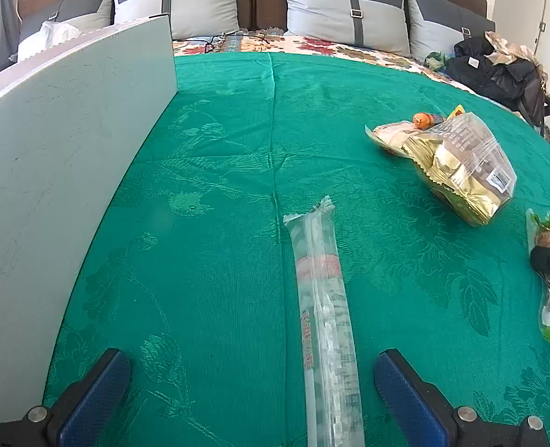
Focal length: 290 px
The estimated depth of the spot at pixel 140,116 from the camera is 207 millimetres.
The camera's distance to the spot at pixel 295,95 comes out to 300 millimetres.
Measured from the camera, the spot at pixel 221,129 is 234 millimetres away.
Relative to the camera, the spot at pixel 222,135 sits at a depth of 227 millimetres.
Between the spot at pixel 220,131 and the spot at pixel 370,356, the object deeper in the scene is the spot at pixel 220,131.
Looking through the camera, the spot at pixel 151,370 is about 98 millimetres away.
